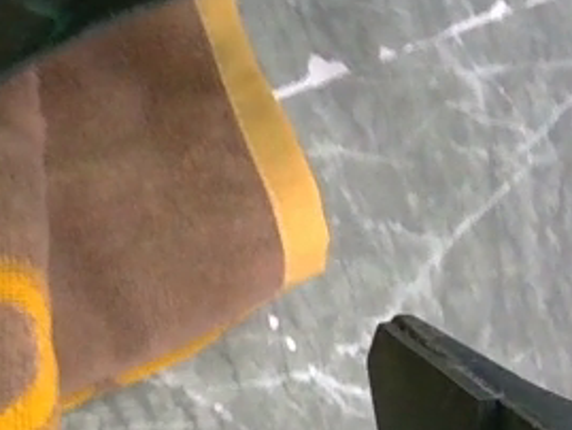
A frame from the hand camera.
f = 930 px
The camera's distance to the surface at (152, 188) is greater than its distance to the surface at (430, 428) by 12.3 centimeters.
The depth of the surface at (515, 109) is 41.9 centimeters.
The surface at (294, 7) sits 32.6 centimeters from the camera.
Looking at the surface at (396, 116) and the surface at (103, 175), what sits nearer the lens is the surface at (103, 175).
